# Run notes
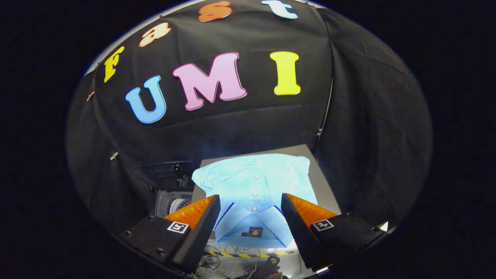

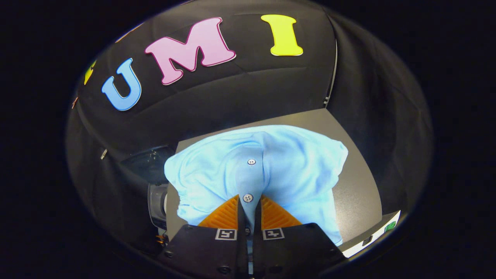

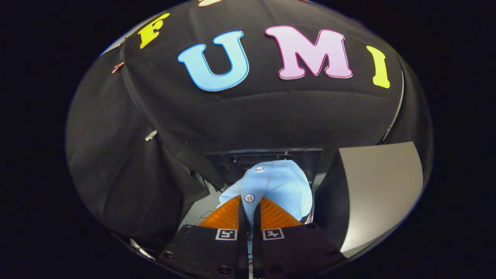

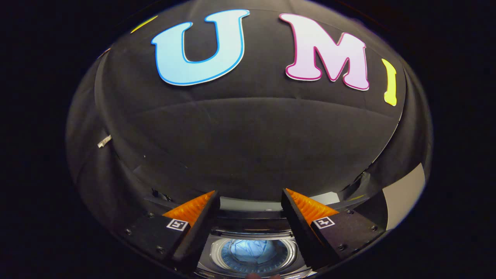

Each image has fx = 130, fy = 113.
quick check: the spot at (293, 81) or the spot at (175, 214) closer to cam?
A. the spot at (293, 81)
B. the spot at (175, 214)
B
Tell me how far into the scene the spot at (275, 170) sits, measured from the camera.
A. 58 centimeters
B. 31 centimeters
A
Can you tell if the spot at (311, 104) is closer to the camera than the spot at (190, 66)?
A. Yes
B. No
B
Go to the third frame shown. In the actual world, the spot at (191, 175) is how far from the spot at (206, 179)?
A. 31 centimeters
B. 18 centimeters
B
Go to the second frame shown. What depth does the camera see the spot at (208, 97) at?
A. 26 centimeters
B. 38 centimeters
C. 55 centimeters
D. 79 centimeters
C
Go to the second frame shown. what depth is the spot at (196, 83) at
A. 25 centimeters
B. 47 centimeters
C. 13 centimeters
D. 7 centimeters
B
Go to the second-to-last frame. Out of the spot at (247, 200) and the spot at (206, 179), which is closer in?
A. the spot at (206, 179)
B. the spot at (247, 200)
B
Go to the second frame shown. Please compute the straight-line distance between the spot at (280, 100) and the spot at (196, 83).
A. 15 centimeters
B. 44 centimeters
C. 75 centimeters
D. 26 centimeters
B
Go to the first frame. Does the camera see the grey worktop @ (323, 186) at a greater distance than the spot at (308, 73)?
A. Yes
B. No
B
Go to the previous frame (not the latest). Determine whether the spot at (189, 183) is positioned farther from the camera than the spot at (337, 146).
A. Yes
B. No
A
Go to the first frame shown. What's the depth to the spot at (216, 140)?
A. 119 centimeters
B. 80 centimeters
B
